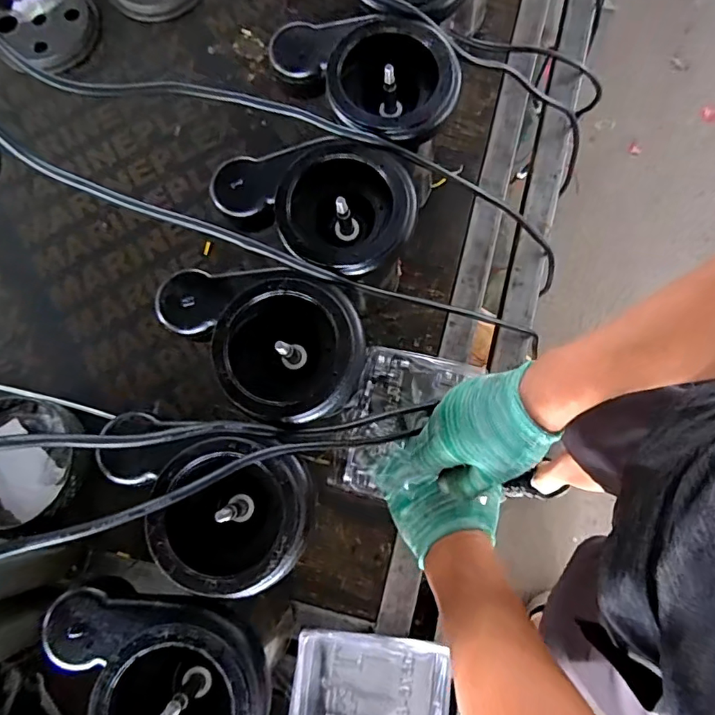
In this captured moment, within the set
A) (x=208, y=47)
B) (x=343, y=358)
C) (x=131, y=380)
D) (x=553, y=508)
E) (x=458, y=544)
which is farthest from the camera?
(x=553, y=508)

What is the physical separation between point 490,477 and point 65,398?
47.4 centimetres

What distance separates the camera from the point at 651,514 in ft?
1.31

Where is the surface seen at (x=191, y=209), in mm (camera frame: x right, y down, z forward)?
(-200, -180, 639)

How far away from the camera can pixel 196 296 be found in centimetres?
41.7

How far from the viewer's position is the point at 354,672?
0.52 meters

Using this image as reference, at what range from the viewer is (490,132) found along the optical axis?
0.61 meters

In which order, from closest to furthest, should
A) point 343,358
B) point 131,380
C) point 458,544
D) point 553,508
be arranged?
point 343,358 → point 458,544 → point 131,380 → point 553,508

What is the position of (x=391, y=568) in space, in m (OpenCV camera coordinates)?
(0.038, 0.222, 0.536)

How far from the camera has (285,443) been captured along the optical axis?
15.70 inches

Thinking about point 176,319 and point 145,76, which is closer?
point 176,319

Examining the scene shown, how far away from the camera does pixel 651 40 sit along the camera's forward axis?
146.0cm

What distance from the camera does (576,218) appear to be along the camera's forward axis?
1.34 meters

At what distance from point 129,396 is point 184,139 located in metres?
0.32

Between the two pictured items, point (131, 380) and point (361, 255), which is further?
point (131, 380)

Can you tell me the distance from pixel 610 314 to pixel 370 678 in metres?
1.26

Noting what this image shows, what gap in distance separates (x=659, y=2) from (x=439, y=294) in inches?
60.57

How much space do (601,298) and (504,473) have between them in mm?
1212

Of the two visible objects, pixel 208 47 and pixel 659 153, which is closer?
pixel 208 47

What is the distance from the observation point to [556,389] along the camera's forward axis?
0.37 meters

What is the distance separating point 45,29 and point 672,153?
1.49 m

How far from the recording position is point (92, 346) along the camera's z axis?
0.59 metres

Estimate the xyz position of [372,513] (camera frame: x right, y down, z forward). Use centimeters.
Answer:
(1.8, 16.8, 55.1)
